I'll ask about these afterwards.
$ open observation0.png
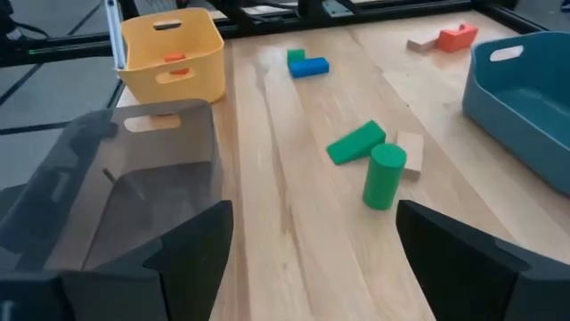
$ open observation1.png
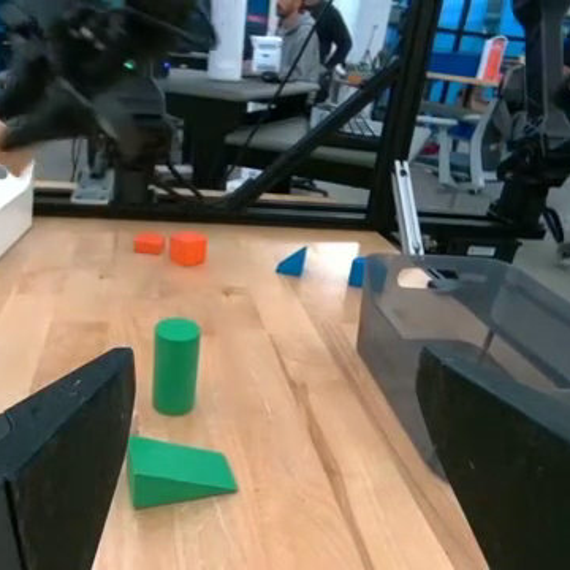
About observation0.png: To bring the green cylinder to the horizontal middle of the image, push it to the left.
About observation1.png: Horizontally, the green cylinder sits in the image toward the left.
